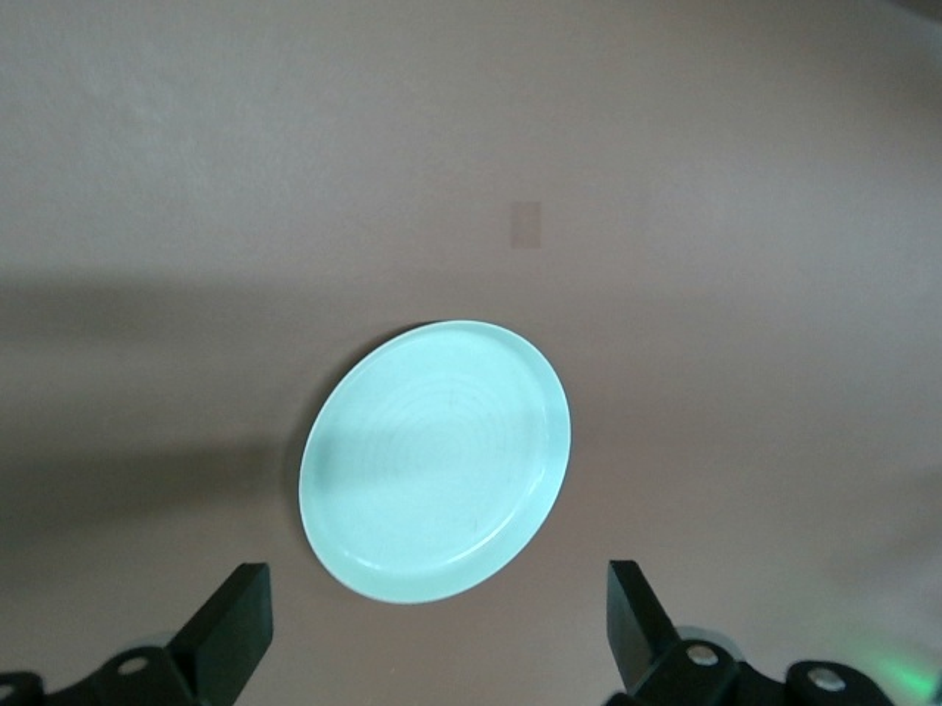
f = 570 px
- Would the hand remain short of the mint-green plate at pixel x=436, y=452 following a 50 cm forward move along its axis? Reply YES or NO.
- NO
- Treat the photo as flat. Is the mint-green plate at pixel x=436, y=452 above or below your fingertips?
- above
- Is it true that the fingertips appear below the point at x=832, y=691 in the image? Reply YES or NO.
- NO
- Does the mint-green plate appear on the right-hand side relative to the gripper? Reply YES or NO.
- NO
